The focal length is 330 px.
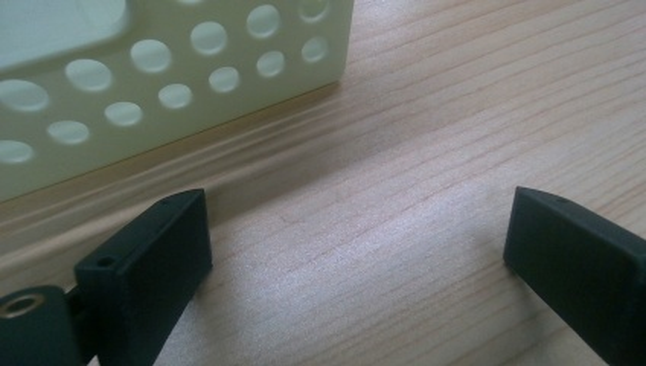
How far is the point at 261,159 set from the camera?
116mm

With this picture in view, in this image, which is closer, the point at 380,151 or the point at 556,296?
the point at 556,296

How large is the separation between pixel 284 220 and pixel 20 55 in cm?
7.4

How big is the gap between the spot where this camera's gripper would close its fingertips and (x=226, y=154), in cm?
4.7

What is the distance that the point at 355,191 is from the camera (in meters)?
0.110

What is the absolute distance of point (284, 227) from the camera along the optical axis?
105mm

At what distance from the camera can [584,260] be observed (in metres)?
0.066

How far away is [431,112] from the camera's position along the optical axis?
124 mm

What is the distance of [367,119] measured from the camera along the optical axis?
12.3 centimetres

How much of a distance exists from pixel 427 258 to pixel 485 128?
0.055 meters

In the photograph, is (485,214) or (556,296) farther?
(485,214)

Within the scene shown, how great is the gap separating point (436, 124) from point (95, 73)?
0.348 feet

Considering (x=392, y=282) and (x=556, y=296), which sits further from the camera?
(x=392, y=282)

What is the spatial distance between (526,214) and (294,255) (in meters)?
0.063

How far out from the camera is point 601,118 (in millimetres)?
123

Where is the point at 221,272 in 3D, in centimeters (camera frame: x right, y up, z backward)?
(-3.0, -2.7, -9.9)

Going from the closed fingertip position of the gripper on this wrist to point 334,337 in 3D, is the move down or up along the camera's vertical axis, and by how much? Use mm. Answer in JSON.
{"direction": "down", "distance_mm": 35}

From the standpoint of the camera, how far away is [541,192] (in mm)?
81

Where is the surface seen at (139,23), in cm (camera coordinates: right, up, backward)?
(-4.2, 3.6, -7.4)

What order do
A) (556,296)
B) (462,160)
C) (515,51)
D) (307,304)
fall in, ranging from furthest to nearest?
(515,51)
(462,160)
(307,304)
(556,296)

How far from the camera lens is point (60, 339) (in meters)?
0.050

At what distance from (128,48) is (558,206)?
10.6 centimetres

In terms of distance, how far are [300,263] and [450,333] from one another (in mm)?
46

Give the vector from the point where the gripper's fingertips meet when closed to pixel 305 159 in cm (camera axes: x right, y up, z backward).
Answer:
(-1.6, 1.6, -0.2)

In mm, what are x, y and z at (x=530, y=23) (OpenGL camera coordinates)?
(92, 71, -146)

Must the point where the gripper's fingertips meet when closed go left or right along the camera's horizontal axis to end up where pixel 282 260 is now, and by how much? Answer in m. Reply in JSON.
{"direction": "left", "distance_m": 0.022}

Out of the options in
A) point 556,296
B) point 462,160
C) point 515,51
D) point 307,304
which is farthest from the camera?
point 515,51
